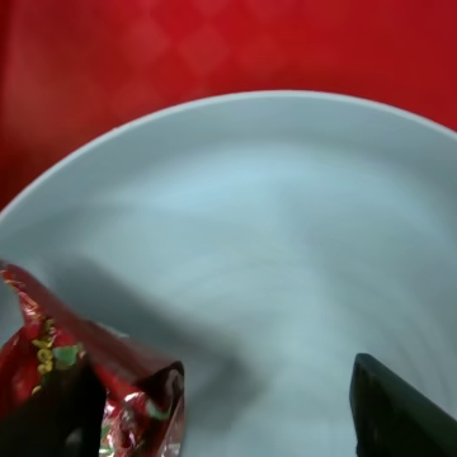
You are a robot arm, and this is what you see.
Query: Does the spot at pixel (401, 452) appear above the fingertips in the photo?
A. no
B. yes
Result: A
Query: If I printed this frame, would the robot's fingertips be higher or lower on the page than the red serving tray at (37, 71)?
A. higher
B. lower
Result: B
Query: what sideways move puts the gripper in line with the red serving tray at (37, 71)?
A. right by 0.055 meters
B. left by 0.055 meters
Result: B
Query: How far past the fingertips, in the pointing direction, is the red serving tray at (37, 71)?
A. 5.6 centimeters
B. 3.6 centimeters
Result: A
